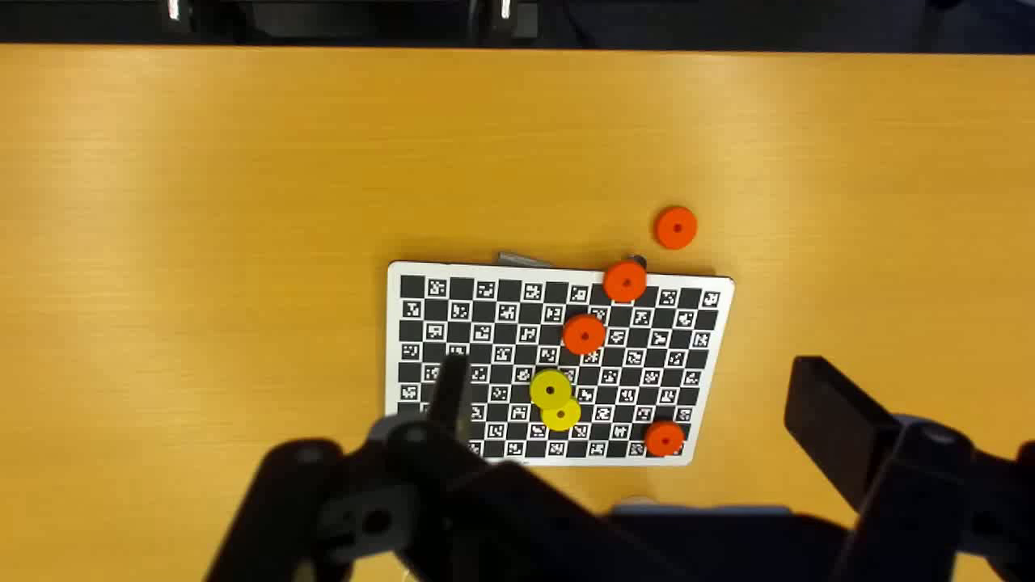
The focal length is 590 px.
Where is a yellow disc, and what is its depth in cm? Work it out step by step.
Pixel: (551, 386)
Edge pixels: (530, 389), (571, 389)
Apparent span = 571 - 530 = 41 px
True span ~ 3.7 cm
Depth = focal length * true span / apparent span = 590 * 3.7 / 41 = 53.2 cm
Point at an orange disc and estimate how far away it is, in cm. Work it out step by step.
Pixel: (677, 221)
Edge pixels: (655, 227), (697, 227)
Apparent span = 697 - 655 = 42 px
True span ~ 3.7 cm
Depth = focal length * true span / apparent span = 590 * 3.7 / 42 = 52.0 cm
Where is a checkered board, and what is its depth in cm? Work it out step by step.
Pixel: (487, 312)
Edge pixels: (386, 359), (711, 374)
Apparent span = sqrt((711 - 386)**2 + (374 - 359)**2) = 325 px
True span ~ 29.7 cm
Depth = focal length * true span / apparent span = 590 * 29.7 / 325 = 53.9 cm
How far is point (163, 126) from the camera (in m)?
0.44
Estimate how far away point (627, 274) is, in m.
0.49
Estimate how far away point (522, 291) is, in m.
0.50
